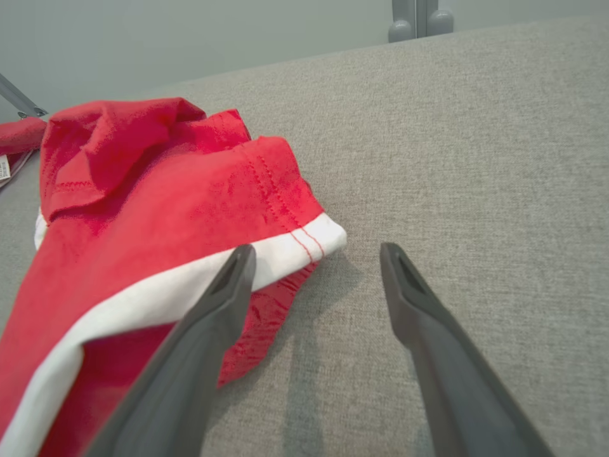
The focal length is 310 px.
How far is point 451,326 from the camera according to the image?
7.5 cm

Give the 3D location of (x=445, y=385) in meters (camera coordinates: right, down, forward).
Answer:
(0.029, 0.033, 0.065)

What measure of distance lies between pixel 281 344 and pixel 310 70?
0.793ft

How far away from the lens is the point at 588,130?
0.160 meters

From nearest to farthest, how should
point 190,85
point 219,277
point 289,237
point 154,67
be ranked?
point 219,277
point 289,237
point 190,85
point 154,67

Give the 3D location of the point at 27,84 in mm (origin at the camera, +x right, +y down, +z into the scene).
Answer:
(-726, -377, 788)

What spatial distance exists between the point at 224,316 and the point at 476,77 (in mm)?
227

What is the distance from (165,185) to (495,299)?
5.75 inches

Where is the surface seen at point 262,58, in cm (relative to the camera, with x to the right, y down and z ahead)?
(-8.3, -34.2, 62.2)

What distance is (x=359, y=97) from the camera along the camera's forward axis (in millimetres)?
230

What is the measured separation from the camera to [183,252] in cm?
10.4

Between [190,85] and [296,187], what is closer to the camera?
[296,187]

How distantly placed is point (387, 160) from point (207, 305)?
143mm

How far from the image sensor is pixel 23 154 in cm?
34.4

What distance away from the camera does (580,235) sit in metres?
0.133

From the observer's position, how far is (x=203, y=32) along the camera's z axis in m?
0.600

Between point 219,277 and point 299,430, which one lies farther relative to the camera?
point 299,430

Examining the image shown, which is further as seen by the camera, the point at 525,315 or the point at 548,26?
the point at 548,26

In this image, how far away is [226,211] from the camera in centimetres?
11.5

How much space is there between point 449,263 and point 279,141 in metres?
0.094

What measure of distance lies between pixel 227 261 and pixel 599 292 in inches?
5.64

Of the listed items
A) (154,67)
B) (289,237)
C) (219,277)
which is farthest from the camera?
(154,67)

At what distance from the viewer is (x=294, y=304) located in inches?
6.01
